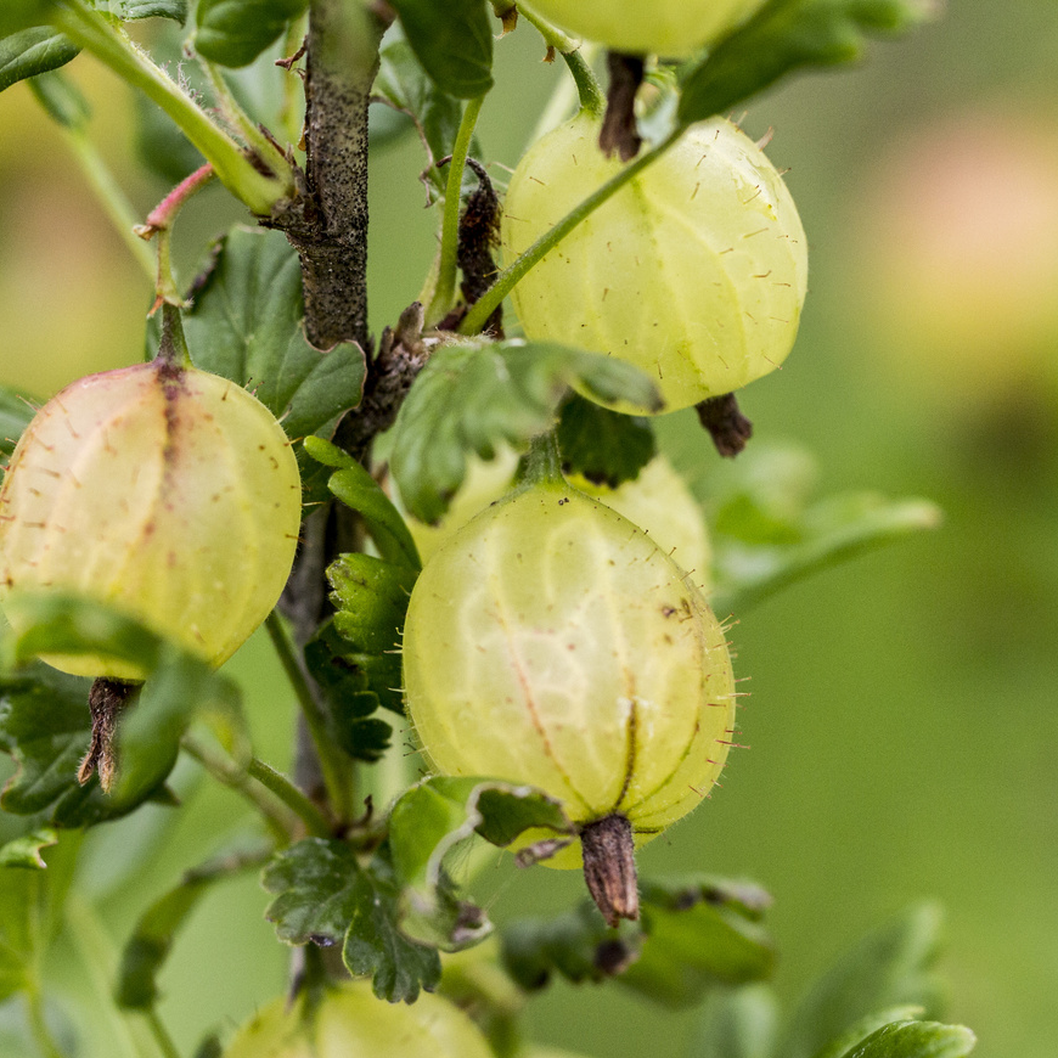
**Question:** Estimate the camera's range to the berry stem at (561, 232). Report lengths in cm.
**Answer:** About 13.3 cm

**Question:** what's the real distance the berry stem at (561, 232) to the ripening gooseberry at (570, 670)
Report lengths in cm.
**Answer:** About 2.2 cm

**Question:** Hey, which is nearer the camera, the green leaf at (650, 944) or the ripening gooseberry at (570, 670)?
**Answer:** The ripening gooseberry

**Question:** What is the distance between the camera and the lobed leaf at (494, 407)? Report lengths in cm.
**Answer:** About 12.5 cm

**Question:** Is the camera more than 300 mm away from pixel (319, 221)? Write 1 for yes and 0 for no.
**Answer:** 0

